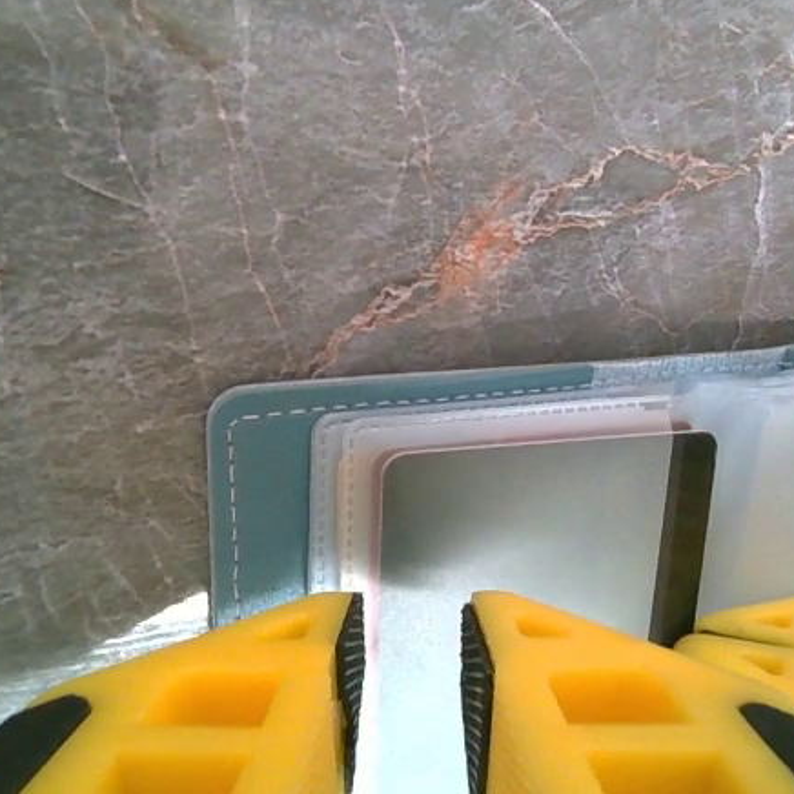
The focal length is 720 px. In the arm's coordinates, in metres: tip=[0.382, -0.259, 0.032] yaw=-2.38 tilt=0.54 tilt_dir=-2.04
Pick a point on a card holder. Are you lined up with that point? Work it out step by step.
Card holder: at (257, 503)
Going straight down, the gripper lands at: (377, 585)
Error right in the picture ≈ -0.014 m
Error up in the picture ≈ 0.014 m
Picture right, in the arm's axes = (cos(yaw), sin(yaw)) = (cos(-2.38), sin(-2.38)) = (-0.724, -0.690)
Picture up, in the arm's axes = (-sin(yaw), cos(yaw)) = (0.690, -0.724)
Move = error right × picture right + error up × picture up = -0.014 × (-0.724, -0.690) + 0.014 × (0.690, -0.724) = (0.020, 0.000) m
Target = tip + move = (0.382, -0.259) + (0.020, 0.000) = (0.402, -0.259) m
Distance to move = √(0.020² + 0.000²) = 0.02000 m
Lined up (within 0.02 m)? 0.02000 ≥ 0.02, so no
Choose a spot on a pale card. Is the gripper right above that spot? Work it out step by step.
Pale card: at (530, 539)
Going straight down, the gripper lands at: (377, 585)
Error right in the picture ≈ 0.025 m
Error up in the picture ≈ 0.001 m
Picture right, in the arm's axes = (cos(yaw), sin(yaw)) = (cos(-2.38), sin(-2.38)) = (-0.724, -0.690)
Picture up, in the arm's axes = (-sin(yaw), cos(yaw)) = (0.690, -0.724)
Move = error right × picture right + error up × picture up = 0.025 × (-0.724, -0.690) + 0.001 × (0.690, -0.724) = (-0.017, -0.018) m
Target = tip + move = (0.382, -0.259) + (-0.017, -0.018) = (0.365, -0.277) m
Distance to move = √((-0.017)² + (-0.018)²) = 0.025 m
Lined up (within 0.02 m)? 0.025 ≥ 0.02, so no
